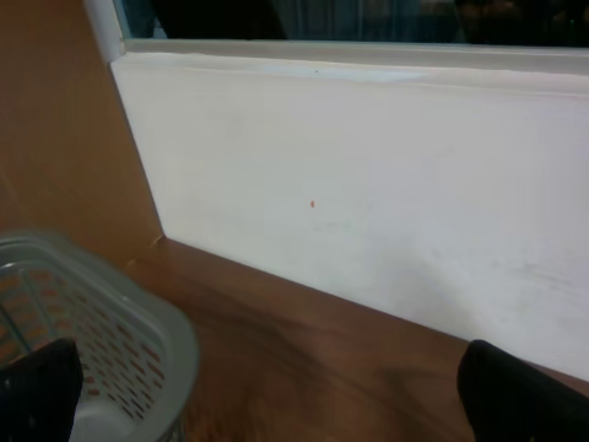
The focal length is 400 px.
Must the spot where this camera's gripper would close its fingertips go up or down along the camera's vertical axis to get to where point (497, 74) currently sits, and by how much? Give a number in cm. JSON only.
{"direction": "up", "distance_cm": 17.3}

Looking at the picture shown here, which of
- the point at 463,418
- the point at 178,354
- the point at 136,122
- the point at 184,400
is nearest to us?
the point at 184,400

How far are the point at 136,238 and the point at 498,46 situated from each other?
648mm

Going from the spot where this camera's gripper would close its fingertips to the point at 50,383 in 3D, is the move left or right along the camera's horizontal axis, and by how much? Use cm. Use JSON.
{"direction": "left", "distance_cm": 4.4}

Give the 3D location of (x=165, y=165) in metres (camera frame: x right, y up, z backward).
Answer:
(-0.229, 0.099, -0.689)

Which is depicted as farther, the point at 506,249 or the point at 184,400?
the point at 506,249

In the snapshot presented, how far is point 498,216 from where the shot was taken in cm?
46.1

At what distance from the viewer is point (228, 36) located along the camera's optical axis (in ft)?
1.792

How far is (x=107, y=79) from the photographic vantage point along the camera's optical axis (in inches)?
24.10

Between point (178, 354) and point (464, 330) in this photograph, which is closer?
point (178, 354)

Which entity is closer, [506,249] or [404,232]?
[506,249]

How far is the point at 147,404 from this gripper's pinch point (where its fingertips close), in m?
0.347

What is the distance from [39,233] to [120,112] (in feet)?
1.135

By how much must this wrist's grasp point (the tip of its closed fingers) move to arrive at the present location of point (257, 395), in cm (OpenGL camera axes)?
(-4.3, -19.8, -43.0)

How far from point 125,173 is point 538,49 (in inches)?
24.20

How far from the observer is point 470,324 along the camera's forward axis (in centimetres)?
56.5

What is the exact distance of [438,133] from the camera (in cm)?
44.0

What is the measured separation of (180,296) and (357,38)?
0.485m

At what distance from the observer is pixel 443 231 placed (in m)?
0.504

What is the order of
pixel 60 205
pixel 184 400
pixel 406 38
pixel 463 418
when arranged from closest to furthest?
pixel 184 400 → pixel 406 38 → pixel 463 418 → pixel 60 205

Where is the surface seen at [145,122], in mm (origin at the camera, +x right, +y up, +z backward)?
(-250, 165, -649)

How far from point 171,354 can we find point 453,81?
36.1cm

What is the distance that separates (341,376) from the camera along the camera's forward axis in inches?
21.40

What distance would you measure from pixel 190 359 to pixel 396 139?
33.6 cm

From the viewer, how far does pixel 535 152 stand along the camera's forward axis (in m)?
0.407

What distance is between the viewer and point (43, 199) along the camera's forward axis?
0.569 metres

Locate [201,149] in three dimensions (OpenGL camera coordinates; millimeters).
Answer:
(-148, 114, -624)
